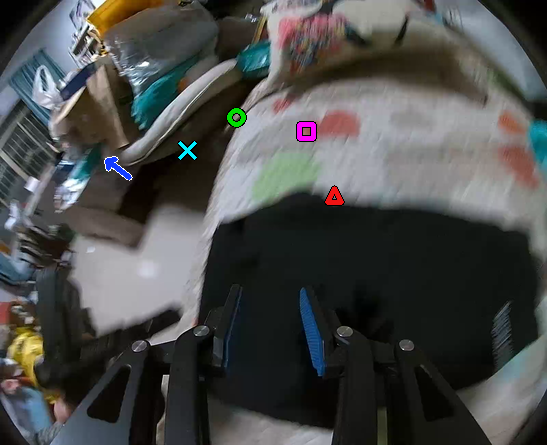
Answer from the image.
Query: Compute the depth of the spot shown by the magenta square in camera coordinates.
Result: Along the camera's viewing axis, the spot shown by the magenta square is 29.5 centimeters out.
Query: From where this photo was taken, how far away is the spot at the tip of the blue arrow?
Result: In this image, the depth of the spot at the tip of the blue arrow is roughly 69.1 centimeters.
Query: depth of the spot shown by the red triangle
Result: The distance between the lens and the spot shown by the red triangle is 23.5 centimeters.
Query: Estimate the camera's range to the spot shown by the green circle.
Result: The depth of the spot shown by the green circle is 41.8 centimeters.
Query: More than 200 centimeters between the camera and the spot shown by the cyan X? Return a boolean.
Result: false
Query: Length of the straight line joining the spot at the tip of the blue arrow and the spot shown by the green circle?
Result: The distance of the spot at the tip of the blue arrow from the spot shown by the green circle is about 72.4 centimeters.
